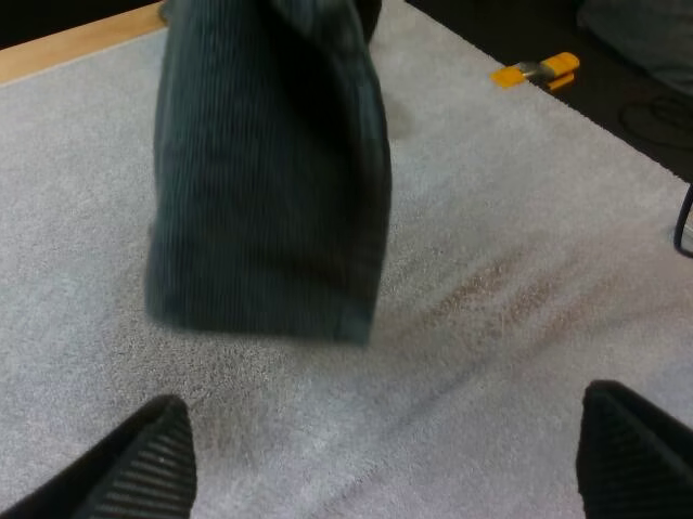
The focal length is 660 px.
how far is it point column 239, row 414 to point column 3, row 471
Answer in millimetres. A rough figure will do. approximately 144 mm
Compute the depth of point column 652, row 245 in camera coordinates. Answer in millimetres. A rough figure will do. approximately 599 mm
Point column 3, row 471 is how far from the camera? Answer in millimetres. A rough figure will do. approximately 405 mm
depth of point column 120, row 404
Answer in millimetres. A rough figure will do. approximately 442 mm
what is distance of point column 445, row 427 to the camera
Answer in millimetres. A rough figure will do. approximately 458 mm
